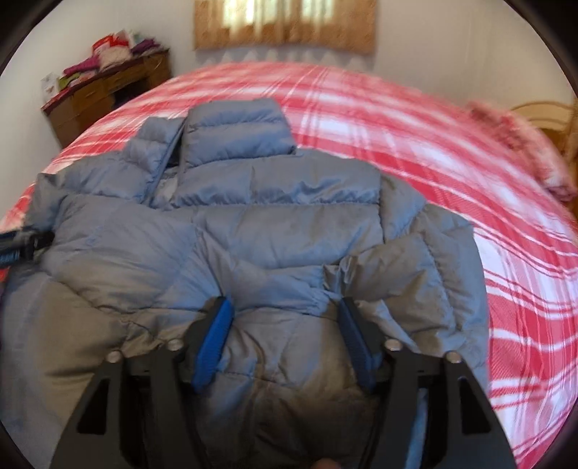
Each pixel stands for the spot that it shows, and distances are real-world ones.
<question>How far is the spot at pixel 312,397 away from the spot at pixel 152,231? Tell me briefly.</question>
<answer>Best guess: 5.1 inches.</answer>
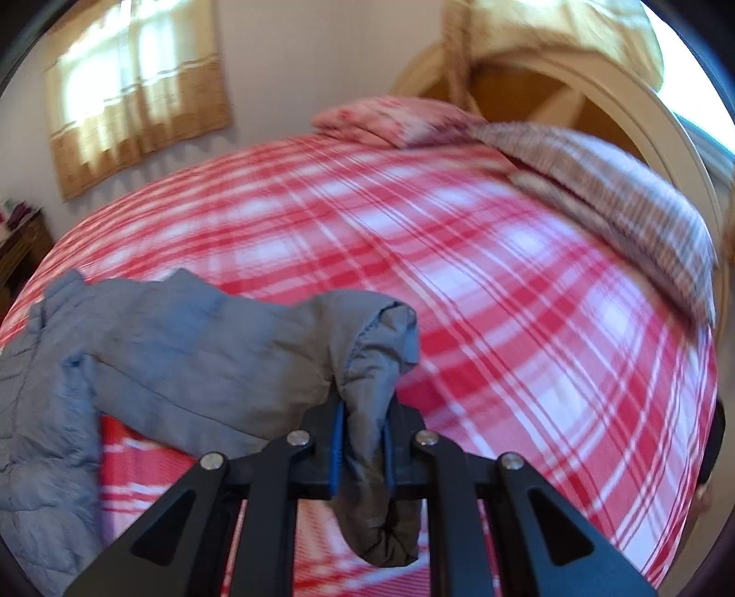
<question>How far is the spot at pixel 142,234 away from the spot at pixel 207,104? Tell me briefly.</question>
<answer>Best guess: 57.5 inches.</answer>
